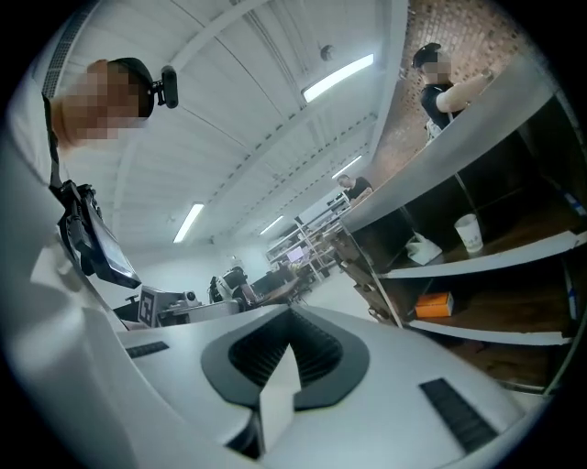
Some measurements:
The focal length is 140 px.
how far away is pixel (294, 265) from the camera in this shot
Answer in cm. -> 395.0 cm
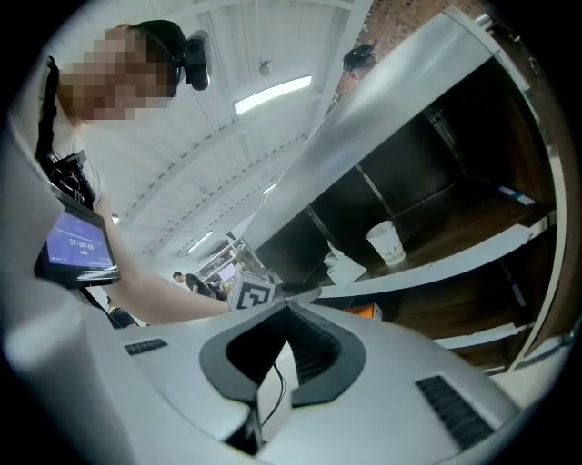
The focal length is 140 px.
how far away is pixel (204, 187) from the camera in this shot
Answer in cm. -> 256.5 cm
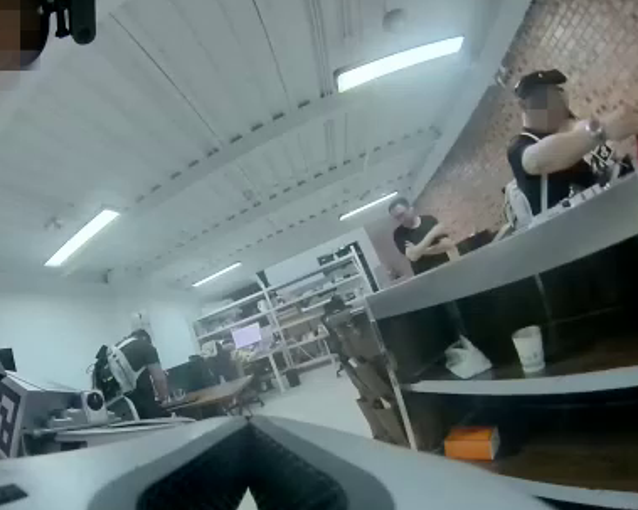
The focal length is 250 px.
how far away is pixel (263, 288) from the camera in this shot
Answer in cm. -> 428.0 cm
